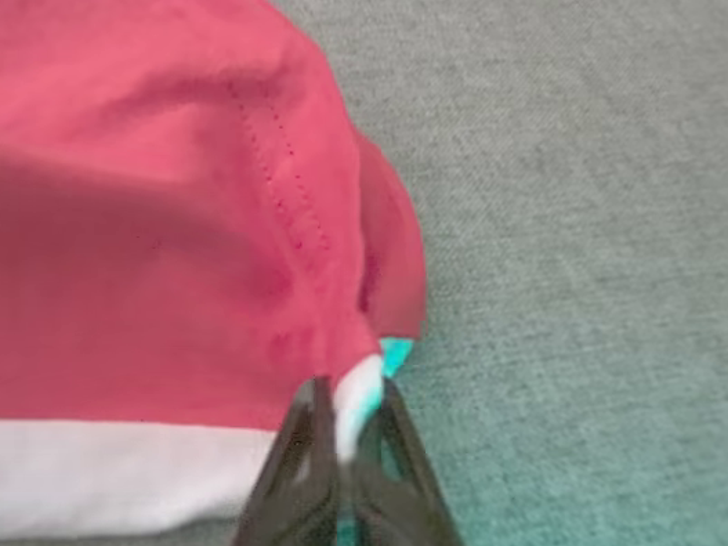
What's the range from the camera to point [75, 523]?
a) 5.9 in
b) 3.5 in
b
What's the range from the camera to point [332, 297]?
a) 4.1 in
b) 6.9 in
a
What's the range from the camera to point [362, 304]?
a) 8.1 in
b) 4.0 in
b
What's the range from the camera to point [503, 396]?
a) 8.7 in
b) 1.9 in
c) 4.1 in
c
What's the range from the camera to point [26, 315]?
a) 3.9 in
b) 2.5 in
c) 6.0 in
a
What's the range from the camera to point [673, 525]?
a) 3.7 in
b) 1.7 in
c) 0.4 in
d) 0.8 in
a
